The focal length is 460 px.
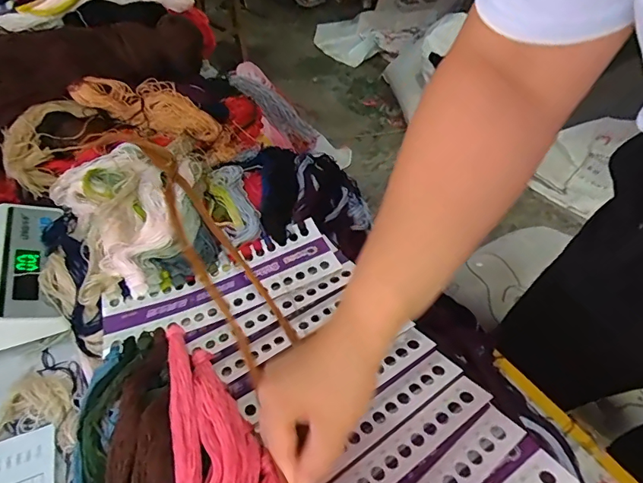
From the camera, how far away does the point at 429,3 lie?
2.070 metres

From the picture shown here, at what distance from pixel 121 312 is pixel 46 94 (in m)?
0.352

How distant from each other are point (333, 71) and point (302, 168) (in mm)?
1538

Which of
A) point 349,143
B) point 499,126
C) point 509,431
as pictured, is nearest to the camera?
point 499,126

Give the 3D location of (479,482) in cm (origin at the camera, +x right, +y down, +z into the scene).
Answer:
(11.7, 18.0, 36.1)

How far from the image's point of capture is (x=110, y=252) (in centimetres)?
47.9

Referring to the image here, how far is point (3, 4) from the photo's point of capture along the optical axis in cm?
63.2

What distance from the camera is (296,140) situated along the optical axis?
1629 millimetres

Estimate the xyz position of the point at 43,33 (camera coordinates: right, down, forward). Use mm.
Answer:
(-386, -290, 600)

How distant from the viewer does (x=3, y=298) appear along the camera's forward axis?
0.466 m

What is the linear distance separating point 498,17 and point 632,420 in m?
0.699

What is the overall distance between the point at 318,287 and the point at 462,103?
0.732ft

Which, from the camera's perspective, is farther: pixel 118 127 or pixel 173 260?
pixel 118 127

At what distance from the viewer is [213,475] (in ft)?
1.094

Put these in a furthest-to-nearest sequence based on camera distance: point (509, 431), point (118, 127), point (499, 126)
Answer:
1. point (118, 127)
2. point (509, 431)
3. point (499, 126)

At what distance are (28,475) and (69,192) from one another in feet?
1.021

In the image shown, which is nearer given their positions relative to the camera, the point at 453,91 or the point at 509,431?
the point at 453,91

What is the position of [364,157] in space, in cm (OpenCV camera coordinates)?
(15.2, -30.3, 165.3)

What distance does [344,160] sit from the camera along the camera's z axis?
5.412ft

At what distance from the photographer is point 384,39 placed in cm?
202.3

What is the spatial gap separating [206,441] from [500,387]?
0.920ft

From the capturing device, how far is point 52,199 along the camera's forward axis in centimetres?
57.7

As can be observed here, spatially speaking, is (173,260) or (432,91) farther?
(173,260)
